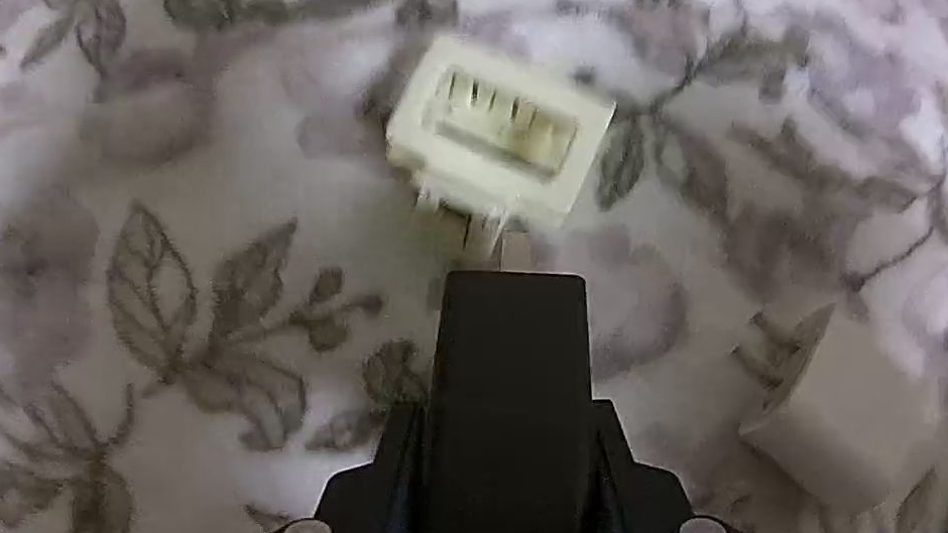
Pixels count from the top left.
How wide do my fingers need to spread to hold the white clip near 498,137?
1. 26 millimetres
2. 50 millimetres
2
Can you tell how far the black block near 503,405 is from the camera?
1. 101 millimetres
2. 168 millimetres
1
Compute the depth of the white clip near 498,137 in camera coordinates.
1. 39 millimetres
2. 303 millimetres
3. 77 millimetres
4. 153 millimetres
4
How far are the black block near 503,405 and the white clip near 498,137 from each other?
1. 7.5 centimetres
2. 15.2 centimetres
1
